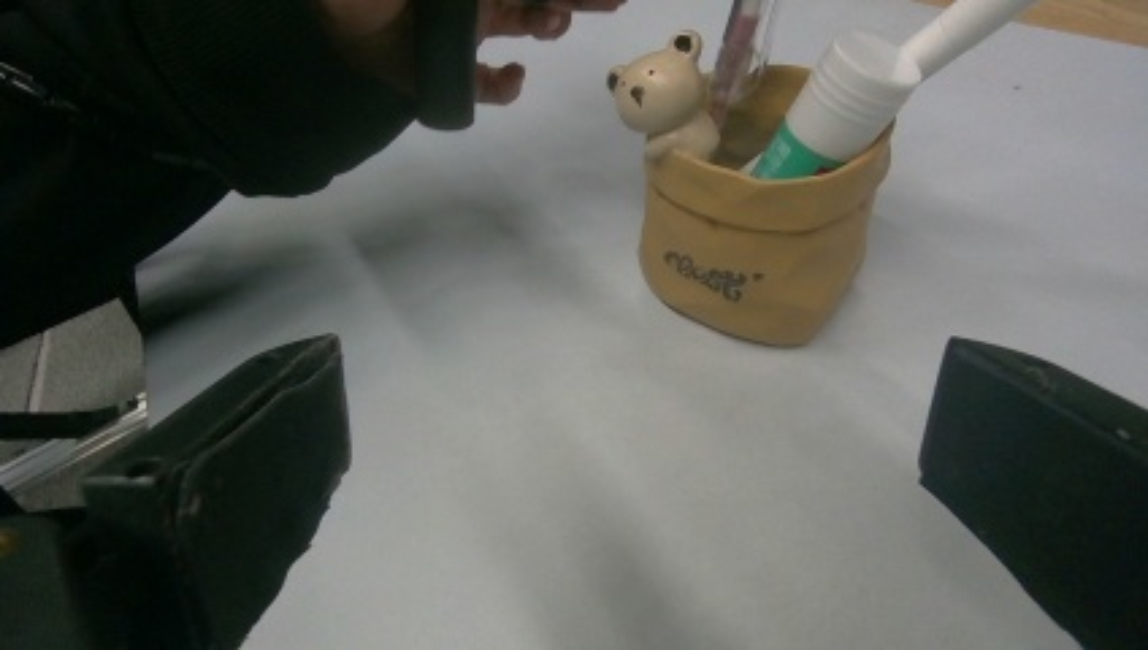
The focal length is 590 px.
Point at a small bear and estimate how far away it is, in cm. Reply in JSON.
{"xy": [656, 85], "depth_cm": 17.4}
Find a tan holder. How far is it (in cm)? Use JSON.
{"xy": [751, 250], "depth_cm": 18.9}
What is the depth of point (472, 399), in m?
0.236
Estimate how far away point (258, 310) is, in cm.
30.5
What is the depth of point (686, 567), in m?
0.176
